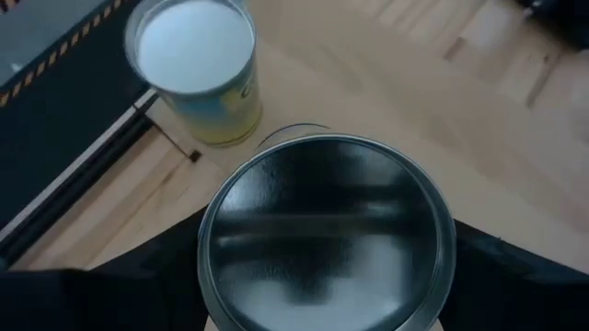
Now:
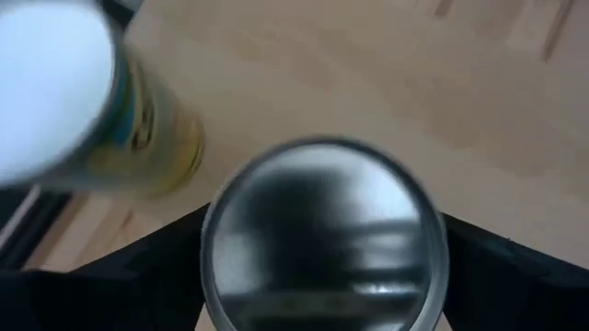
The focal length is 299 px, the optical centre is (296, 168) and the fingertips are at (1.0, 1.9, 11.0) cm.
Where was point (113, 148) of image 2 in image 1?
[236, 93]
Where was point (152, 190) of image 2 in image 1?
[216, 138]
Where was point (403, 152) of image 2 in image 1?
[405, 145]
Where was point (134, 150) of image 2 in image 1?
[241, 99]
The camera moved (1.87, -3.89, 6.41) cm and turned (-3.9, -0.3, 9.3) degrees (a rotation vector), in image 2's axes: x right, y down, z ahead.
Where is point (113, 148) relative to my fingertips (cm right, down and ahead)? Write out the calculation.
In image 1: (236, 93)
Lens distortion: small
Without the rotation = (236, 93) rotated by (3.9, 0.3, -9.3) degrees = (223, 82)
Shift in x = 223 - 113 = 110 px
Pixels from centre = 223 - 296 = -73 px
Depth = (focal length · move right - pixels from centre · move ahead) / shift = (299 · 1.87 - (-73) · 6.41) / 110 = (559.13 - (-467.93)) / 110 = 1027.06 / 110 = 9.3 cm
Right of the camera = (x - centre x) · depth / focal length = (113 - 296) · 9.3 / 299 = -5.7 cm
Down from the camera = (y - centre y) · depth / focal length = (148 - 168) · 9.3 / 299 = -0.6 cm
Offset = (right, down, depth) - fingertips = (-5.7, -0.6, 9.3) - (1.0, 1.9, 11.0) = (-6.7, -2.5, -1.7) cm
Between the fingers? no
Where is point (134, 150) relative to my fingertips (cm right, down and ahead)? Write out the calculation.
In image 1: (241, 99)
Lens distortion: small
Without the rotation = (241, 99) rotated by (3.9, 0.3, -9.3) degrees = (229, 87)
Shift in x = 229 - 134 = 95 px
Pixels from centre = 229 - 296 = -67 px
Depth = (focal length · move right - pixels from centre · move ahead) / shift = (299 · 1.87 - (-67) · 6.41) / 95 = (559.13 - (-429.47)) / 95 = 988.6 / 95 = 10.4 cm
Right of the camera = (x - centre x) · depth / focal length = (134 - 296) · 10.4 / 299 = -5.6 cm
Down from the camera = (y - centre y) · depth / focal length = (150 - 168) · 10.4 / 299 = -0.6 cm
Offset = (right, down, depth) - fingertips = (-5.6, -0.6, 10.4) - (1.0, 1.9, 11.0) = (-6.6, -2.5, -0.6) cm
Between the fingers? no
